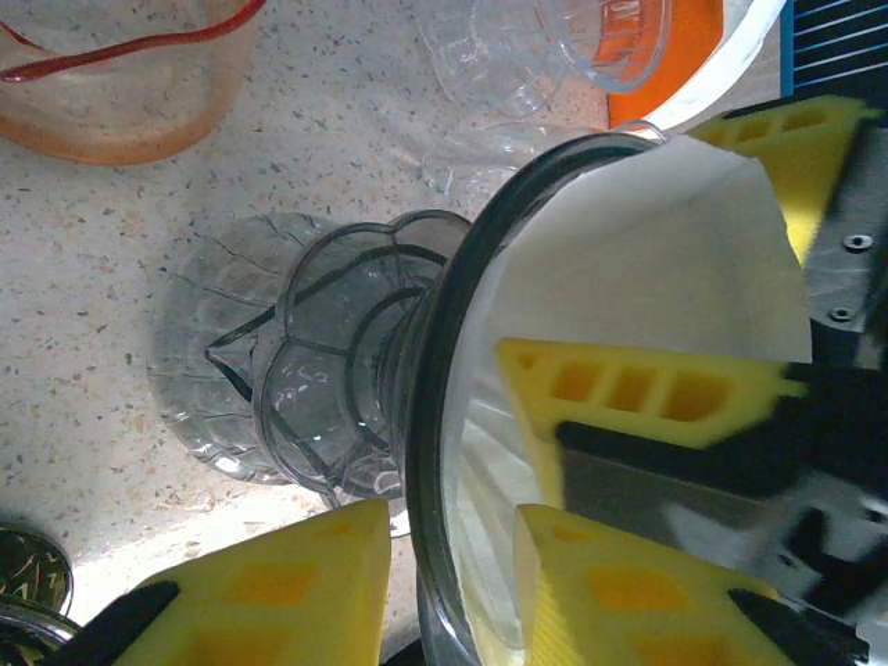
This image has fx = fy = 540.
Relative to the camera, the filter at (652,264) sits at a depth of 0.125 meters.
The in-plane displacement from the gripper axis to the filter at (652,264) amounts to 0.046 meters right and 0.030 meters up.
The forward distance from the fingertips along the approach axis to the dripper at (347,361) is 0.057 meters.
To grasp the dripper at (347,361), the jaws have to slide left.
